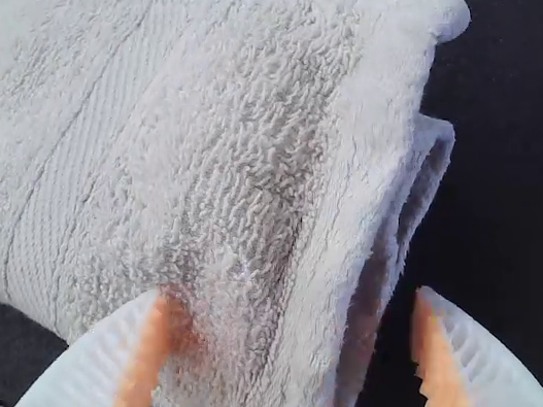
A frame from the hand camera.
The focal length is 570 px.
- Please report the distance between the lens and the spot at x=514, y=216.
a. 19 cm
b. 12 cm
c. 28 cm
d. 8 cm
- b.
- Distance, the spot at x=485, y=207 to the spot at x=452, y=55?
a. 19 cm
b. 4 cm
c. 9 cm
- b.
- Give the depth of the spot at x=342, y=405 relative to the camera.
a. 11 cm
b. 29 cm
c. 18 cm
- a.
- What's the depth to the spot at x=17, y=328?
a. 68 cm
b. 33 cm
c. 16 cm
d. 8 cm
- c.
